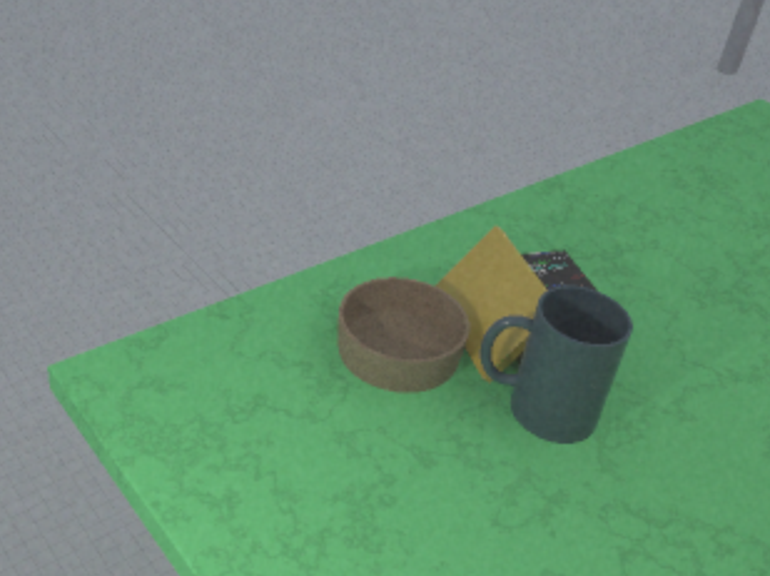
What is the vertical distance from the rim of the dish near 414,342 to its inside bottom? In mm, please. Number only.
36
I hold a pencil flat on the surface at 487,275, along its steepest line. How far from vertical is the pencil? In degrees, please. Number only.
37
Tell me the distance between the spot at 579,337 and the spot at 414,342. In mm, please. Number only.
151
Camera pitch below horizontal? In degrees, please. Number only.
37
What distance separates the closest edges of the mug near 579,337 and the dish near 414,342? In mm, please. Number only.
22
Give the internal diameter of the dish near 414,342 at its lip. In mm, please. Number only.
111
